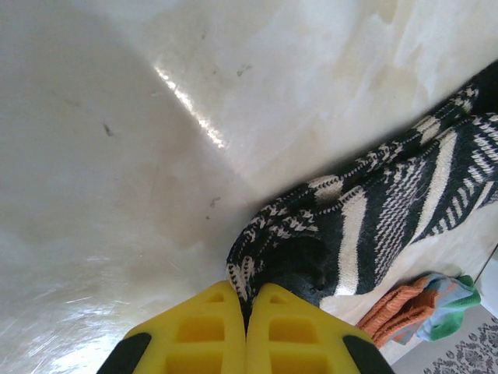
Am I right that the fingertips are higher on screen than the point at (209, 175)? No.
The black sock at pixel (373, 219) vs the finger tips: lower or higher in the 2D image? Higher.
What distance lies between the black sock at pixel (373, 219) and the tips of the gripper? 5.9 cm.
